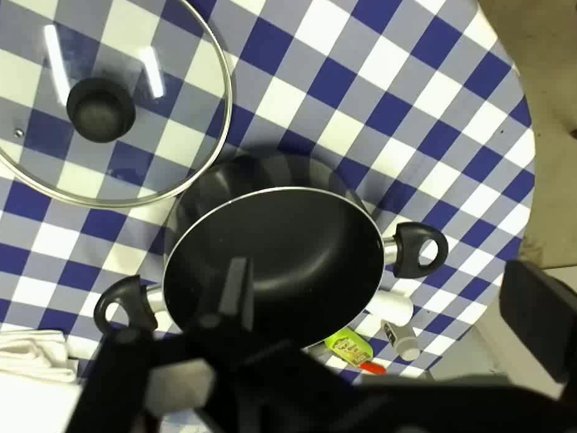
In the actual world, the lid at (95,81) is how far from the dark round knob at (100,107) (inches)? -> About 1.3 in
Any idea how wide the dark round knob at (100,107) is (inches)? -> About 2.2 in
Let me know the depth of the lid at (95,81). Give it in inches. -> About 16.2 in
